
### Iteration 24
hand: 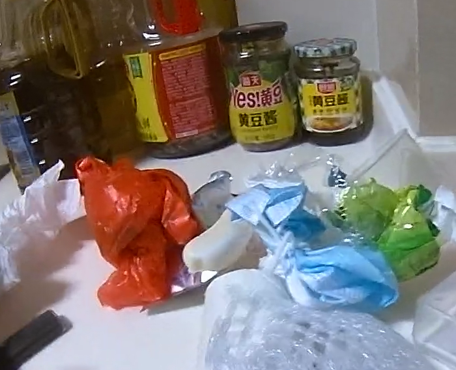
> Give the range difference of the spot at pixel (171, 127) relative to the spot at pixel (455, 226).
Roughly 29.6 cm.
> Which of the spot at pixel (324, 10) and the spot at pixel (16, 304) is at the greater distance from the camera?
The spot at pixel (324, 10).
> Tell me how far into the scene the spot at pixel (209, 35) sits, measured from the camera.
Roughly 48.4 cm.
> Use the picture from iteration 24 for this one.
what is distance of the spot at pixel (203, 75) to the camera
Roughly 49.0 cm.

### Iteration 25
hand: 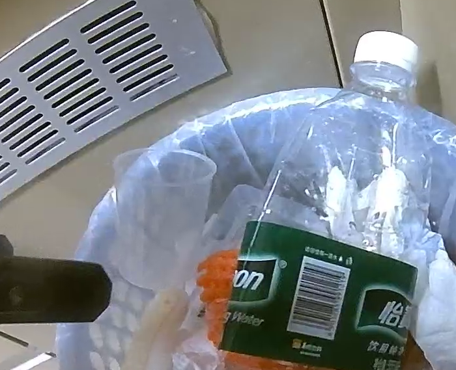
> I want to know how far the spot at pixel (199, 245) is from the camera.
Roughly 25.7 cm.
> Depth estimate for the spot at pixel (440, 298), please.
Roughly 20.8 cm.
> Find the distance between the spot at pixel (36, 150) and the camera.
Roughly 26.0 cm.
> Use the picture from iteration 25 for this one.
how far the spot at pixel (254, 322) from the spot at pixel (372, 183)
Roughly 10.2 cm.
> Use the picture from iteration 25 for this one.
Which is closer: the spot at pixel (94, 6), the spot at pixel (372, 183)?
The spot at pixel (94, 6).

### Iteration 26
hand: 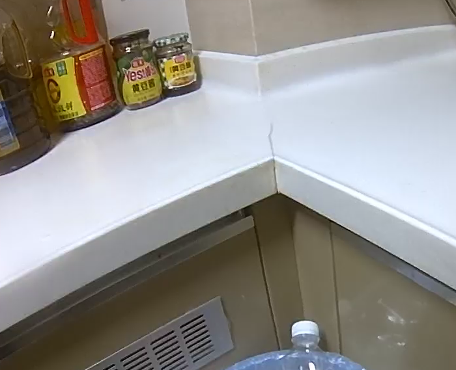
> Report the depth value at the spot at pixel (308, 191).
Roughly 44.2 cm.
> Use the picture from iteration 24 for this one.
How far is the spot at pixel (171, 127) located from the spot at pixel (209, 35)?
Roughly 10.2 cm.
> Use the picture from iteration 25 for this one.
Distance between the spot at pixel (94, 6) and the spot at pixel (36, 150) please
Roughly 9.1 cm.
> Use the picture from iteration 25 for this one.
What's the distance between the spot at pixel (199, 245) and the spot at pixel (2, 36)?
Roughly 14.9 cm.
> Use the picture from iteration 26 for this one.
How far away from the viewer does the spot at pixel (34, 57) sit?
Roughly 70.8 cm.
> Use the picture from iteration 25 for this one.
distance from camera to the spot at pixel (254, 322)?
Roughly 18.3 cm.
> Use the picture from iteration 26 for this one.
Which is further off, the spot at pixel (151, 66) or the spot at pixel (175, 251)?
The spot at pixel (151, 66).
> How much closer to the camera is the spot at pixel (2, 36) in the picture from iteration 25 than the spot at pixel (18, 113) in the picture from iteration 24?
24.8 cm.
